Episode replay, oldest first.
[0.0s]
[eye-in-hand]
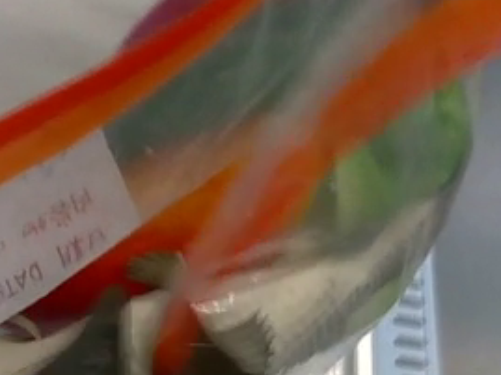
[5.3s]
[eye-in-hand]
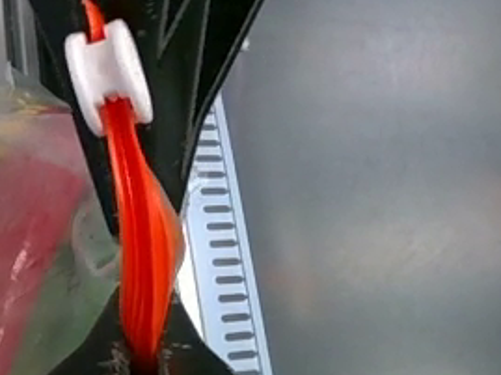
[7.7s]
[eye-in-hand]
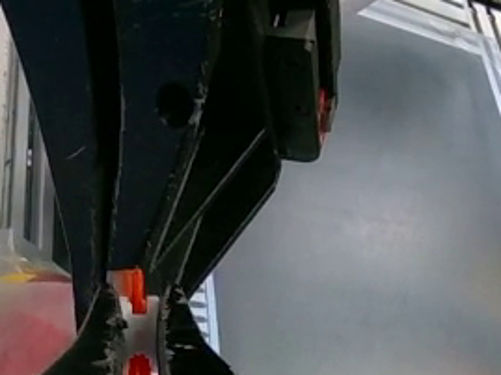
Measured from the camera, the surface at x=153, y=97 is 14 centimeters away.
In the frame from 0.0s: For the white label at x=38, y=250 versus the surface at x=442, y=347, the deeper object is the surface at x=442, y=347.
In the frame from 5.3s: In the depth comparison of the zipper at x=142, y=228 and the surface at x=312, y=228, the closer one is the zipper at x=142, y=228.
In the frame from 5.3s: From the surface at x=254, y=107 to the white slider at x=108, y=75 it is 38 centimeters.
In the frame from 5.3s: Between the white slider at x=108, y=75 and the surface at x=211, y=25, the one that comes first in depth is the white slider at x=108, y=75.
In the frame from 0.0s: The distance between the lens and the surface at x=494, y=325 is 43 centimeters.
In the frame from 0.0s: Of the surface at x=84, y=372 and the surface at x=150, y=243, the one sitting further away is the surface at x=150, y=243.
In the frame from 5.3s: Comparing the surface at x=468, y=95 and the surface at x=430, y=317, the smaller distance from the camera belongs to the surface at x=430, y=317.
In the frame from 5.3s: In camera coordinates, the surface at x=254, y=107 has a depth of 49 centimeters.
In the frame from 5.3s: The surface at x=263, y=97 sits 50 centimeters from the camera.
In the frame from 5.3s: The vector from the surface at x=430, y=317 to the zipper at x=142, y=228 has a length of 41 centimeters.
